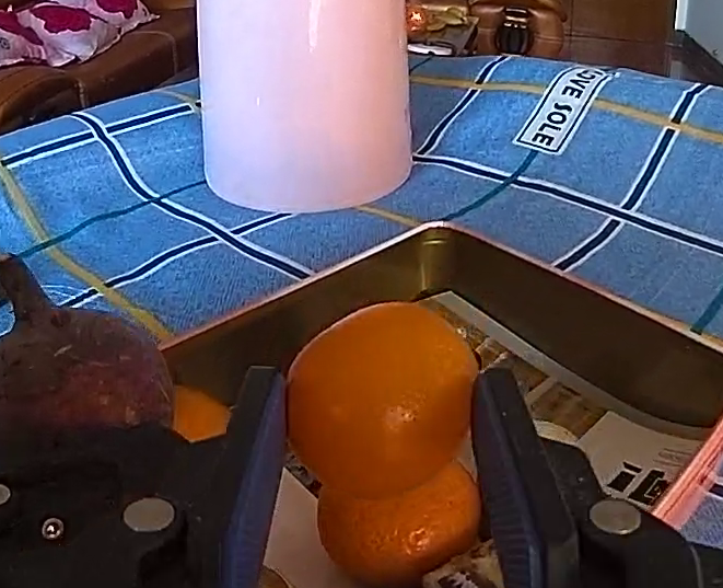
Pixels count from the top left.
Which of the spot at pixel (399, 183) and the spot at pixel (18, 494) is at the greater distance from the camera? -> The spot at pixel (399, 183).
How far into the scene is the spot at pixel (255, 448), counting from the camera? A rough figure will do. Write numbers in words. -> Four inches.
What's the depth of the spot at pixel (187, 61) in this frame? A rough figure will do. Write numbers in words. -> One hundred four inches.
